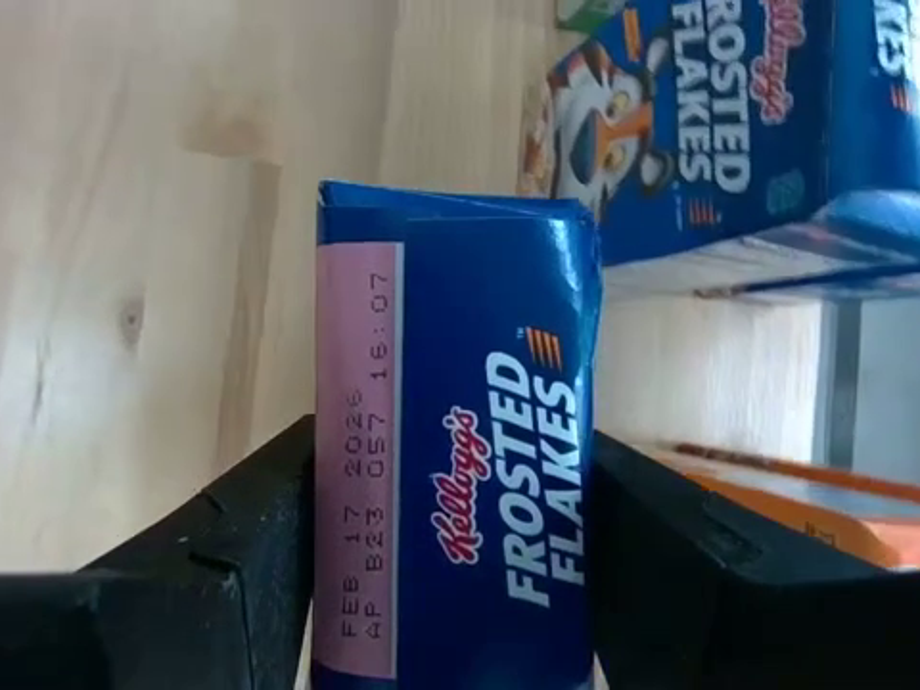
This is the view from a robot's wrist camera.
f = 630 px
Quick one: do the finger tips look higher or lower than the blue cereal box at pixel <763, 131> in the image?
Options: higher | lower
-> lower
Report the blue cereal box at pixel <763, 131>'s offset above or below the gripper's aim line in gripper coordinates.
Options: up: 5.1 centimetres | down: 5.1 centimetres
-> up: 5.1 centimetres
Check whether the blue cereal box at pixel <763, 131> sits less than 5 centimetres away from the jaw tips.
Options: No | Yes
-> No
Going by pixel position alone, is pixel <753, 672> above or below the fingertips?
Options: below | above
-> below
